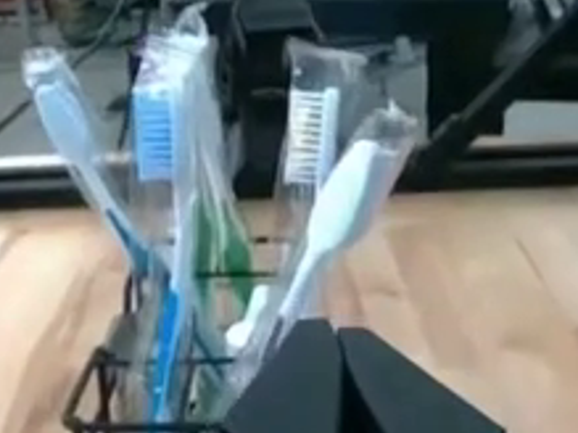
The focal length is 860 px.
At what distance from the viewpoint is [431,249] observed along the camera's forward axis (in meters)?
0.637

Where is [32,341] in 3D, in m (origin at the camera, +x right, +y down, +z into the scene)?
(-0.160, 0.078, 0.528)

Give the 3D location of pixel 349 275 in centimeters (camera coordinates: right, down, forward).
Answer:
(4.2, 4.2, 60.4)

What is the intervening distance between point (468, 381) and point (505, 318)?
0.079 meters

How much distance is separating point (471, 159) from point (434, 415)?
71.1 centimetres

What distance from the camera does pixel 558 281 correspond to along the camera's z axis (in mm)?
583

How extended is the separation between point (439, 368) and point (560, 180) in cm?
33.3

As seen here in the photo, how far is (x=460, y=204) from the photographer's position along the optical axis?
0.723 meters

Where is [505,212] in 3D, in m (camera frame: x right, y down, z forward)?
(0.174, -0.003, 0.700)

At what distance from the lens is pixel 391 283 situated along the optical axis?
1.928 ft

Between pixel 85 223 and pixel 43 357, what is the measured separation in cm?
21.7

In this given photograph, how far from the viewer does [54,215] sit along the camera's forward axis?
0.729 m

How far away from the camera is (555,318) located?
0.537m

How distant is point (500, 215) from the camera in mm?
694

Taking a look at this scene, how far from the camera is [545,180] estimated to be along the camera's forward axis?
2.486 ft

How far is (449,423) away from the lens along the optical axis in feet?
0.253
